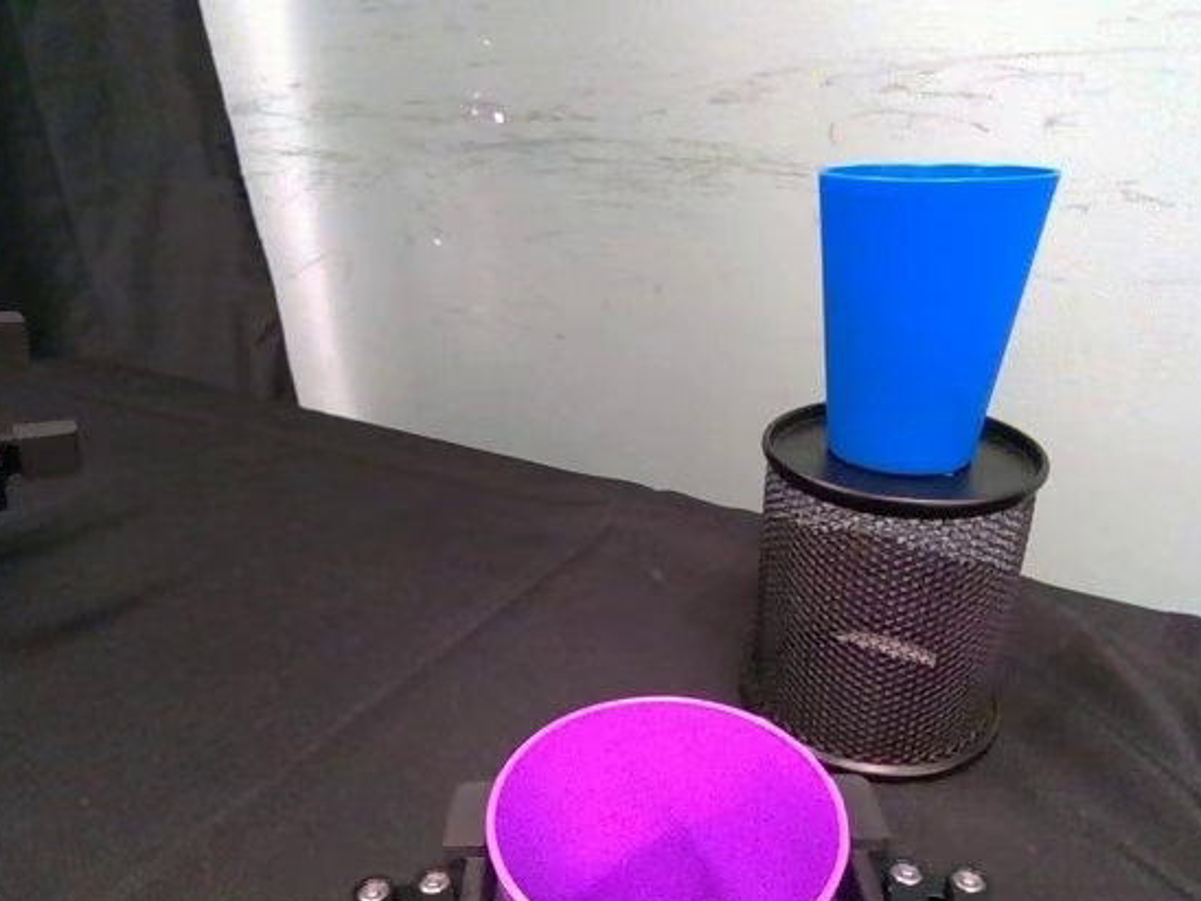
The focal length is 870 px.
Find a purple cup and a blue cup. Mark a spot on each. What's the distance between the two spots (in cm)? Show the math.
Purple cup: at (671, 834), depth ≈ 16.4 cm
Blue cup: at (930, 246), depth ≈ 21.8 cm
Difference in the image plane ≈ 14.8 cm
Depth difference = 21.8 − 16.4 = 5.4 cm
Distance = √(difference in the image plane² + depth difference²) = √(14.8² + 5.4²) = 15.8 cm
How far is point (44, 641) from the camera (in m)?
0.35
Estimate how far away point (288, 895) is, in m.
0.24
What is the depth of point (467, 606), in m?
0.38
